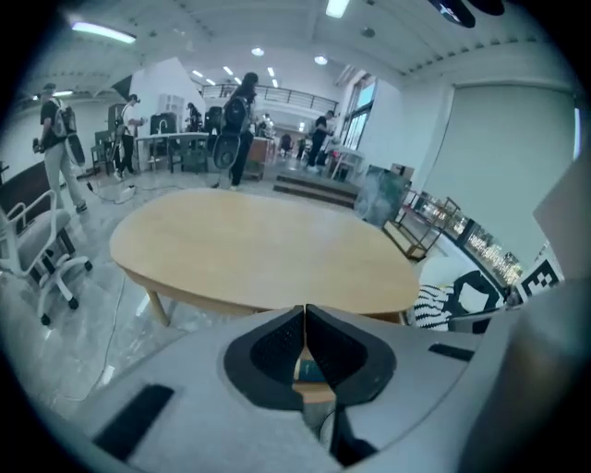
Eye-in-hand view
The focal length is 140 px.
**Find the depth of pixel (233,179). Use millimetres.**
1953mm

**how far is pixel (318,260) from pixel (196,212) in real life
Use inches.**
15.7in

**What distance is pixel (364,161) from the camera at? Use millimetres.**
2731mm

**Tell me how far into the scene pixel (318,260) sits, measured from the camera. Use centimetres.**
33.8cm

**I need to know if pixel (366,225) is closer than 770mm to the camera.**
yes

